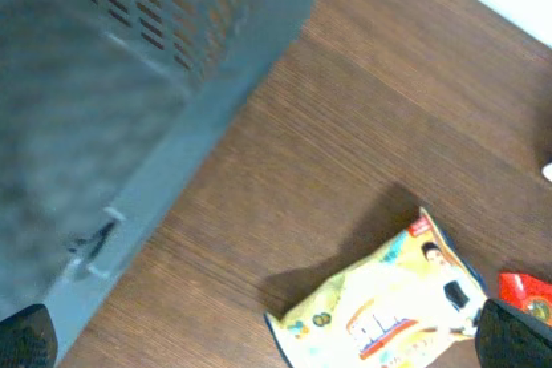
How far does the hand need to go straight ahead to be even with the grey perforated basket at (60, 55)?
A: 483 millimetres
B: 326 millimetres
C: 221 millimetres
B
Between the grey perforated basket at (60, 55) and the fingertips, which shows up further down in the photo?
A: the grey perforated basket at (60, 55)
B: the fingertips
B
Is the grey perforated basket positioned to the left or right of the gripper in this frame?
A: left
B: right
A
